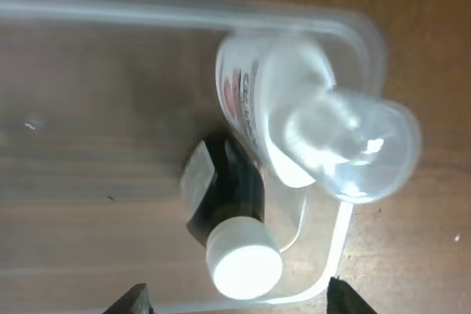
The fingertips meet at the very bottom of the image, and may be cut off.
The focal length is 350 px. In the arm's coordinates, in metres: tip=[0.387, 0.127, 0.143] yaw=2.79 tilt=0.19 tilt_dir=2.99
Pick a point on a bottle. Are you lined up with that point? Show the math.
Bottle: at (221, 185)
Going straight down, the gripper lands at: (184, 141)
Error right in the image ≈ 0.014 m
Error up in the image ≈ -0.003 m
Image right, in the arm's axes = (cos(yaw), sin(yaw)) = (cos(2.79), sin(2.79)) = (-0.939, 0.344)
Image up, in the arm's axes = (-sin(yaw), cos(yaw)) = (-0.344, -0.939)
Move = error right × image right + error up × image up = 0.014 × (-0.939, 0.344) + (-0.003) × (-0.344, -0.939) = (-0.012, 0.008) m
Goal = tip + move = (0.387, 0.127) + (-0.012, 0.008) = (0.375, 0.135) m
Distance to move = √((-0.012)² + 0.008²) = 0.014 m
Lined up (within 0.02 m)? 0.014 < 0.02, so yes
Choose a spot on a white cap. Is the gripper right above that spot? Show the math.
White cap: at (243, 256)
Going straight down, the gripper lands at: (184, 141)
Error right in the image ≈ 0.015 m
Error up in the image ≈ -0.014 m
Image right, in the arm's axes = (cos(yaw), sin(yaw)) = (cos(2.79), sin(2.79)) = (-0.939, 0.344)
Image up, in the arm's axes = (-sin(yaw), cos(yaw)) = (-0.344, -0.939)
Move = error right × image right + error up × image up = 0.015 × (-0.939, 0.344) + (-0.014) × (-0.344, -0.939) = (-0.009, 0.018) m
Goal = tip + move = (0.387, 0.127) + (-0.009, 0.018) = (0.378, 0.145) m
Distance to move = √((-0.009)² + 0.018²) = 0.02012 m
Lined up (within 0.02 m)? 0.02012 ≥ 0.02, so no
